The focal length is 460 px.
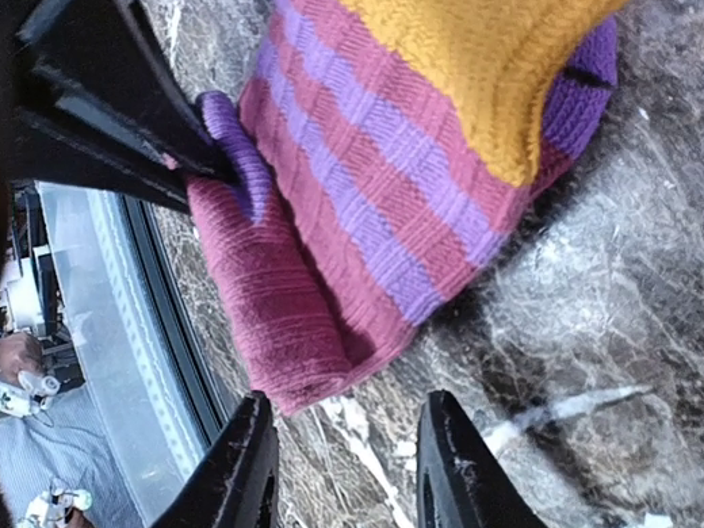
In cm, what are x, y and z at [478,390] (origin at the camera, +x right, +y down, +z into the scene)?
(2.8, 2.8, 9.8)

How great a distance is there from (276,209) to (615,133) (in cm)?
8.3

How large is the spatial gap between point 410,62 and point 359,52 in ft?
0.041

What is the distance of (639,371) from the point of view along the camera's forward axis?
7.0 centimetres

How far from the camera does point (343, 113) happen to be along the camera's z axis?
8.8 centimetres

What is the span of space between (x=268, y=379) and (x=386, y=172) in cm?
5.5

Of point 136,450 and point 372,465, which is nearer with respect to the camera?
point 372,465

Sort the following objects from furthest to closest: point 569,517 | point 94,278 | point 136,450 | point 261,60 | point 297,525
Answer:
point 136,450, point 94,278, point 297,525, point 261,60, point 569,517

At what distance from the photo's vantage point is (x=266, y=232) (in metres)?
0.116

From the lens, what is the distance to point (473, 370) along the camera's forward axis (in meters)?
0.098

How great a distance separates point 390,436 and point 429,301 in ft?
0.182

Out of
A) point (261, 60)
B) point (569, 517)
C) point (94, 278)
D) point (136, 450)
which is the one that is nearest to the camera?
point (569, 517)

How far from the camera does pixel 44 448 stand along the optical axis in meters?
0.853

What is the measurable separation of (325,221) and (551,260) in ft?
0.163

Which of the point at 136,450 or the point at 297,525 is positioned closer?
the point at 297,525

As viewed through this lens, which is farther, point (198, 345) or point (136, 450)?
point (136, 450)

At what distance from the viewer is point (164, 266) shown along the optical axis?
0.227m

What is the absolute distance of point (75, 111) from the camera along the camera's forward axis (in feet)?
0.297

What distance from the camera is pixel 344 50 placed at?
0.269 ft

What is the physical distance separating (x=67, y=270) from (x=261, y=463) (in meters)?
0.557

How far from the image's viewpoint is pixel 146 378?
292mm

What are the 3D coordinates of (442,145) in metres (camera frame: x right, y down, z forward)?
(0.015, -0.020, 0.074)

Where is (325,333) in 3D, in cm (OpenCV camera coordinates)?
(-0.6, 1.7, 10.9)
